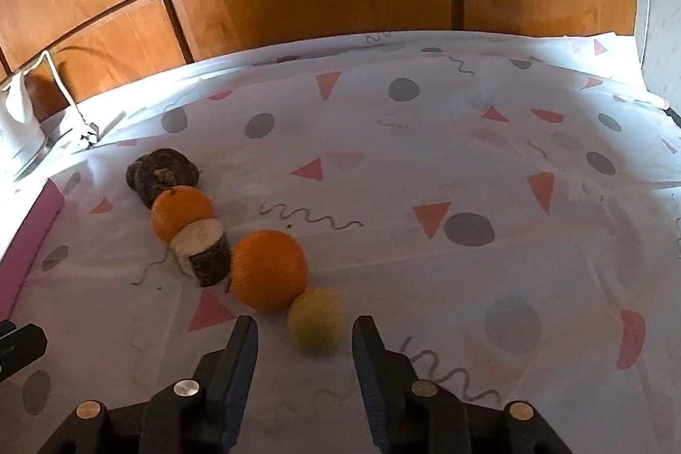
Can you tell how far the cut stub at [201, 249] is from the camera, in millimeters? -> 168 mm.
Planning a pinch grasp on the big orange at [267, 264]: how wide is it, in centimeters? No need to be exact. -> 3 cm.
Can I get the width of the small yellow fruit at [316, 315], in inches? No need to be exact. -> 1 in.
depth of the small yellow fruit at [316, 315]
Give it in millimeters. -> 137 mm.
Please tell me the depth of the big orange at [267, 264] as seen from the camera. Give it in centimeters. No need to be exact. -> 15 cm.
